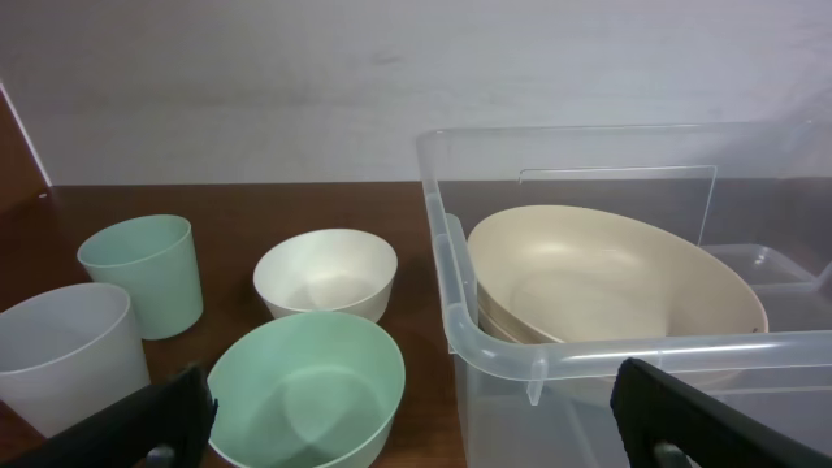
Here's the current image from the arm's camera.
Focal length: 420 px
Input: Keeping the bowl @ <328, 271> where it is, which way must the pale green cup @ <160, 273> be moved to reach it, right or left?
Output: Right
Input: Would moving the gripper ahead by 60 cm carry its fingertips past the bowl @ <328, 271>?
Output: Yes
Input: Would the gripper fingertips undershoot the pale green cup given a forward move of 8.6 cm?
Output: Yes
